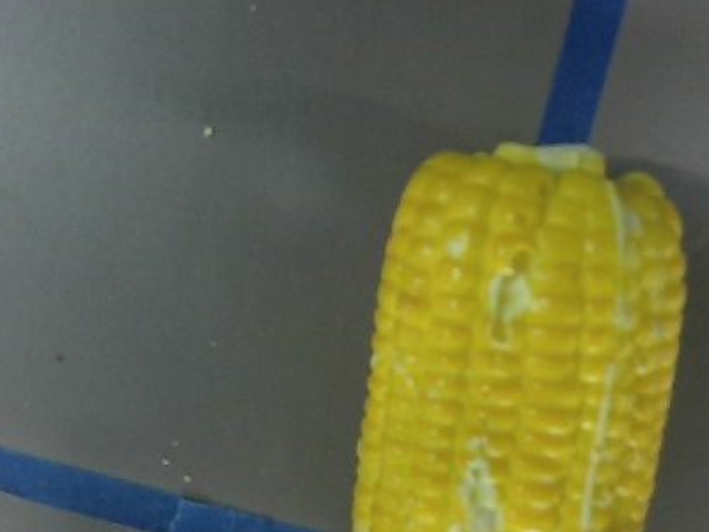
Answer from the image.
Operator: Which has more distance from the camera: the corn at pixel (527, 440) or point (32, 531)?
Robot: Point (32, 531).
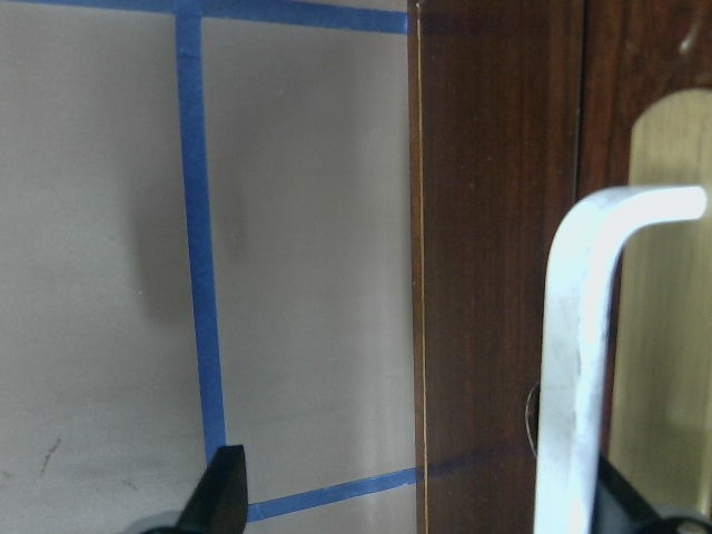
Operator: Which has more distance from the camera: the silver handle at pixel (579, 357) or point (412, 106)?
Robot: Point (412, 106).
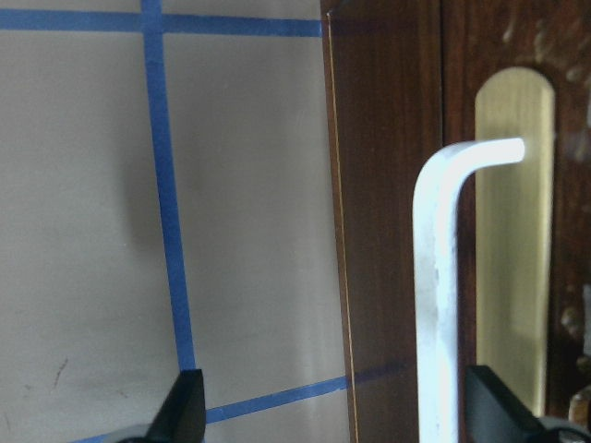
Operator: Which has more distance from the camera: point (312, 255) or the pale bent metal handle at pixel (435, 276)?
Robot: Point (312, 255).
